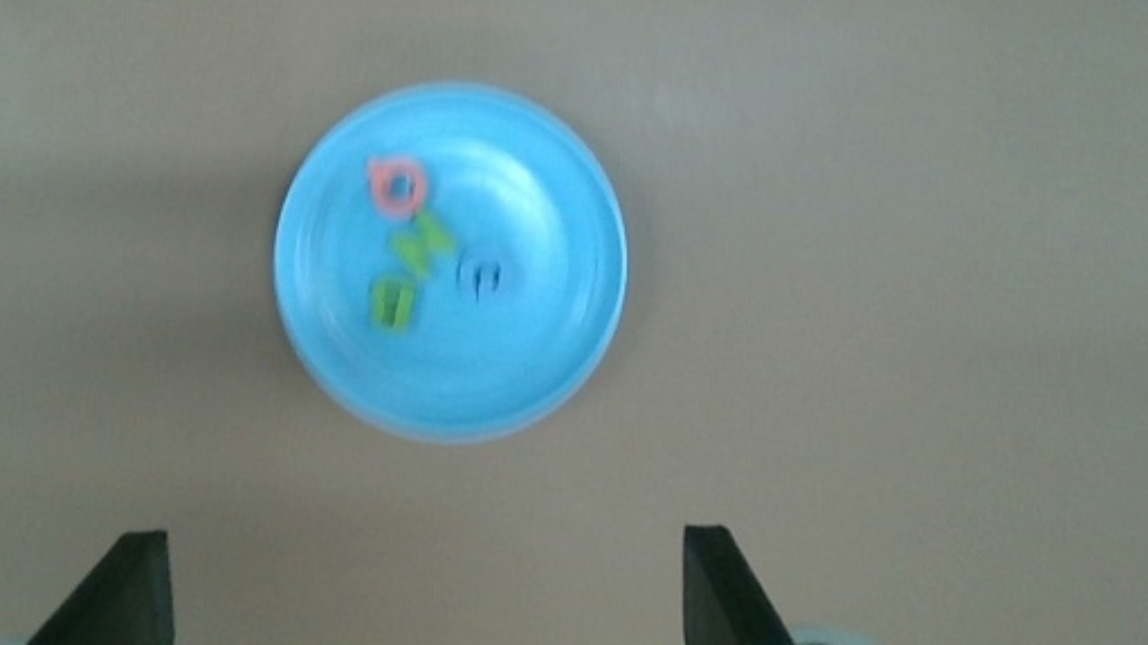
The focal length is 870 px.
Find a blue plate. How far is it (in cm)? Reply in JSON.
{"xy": [450, 250], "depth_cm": 50.6}
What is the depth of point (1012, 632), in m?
0.52
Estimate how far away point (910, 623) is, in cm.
52.4
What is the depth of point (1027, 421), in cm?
51.3
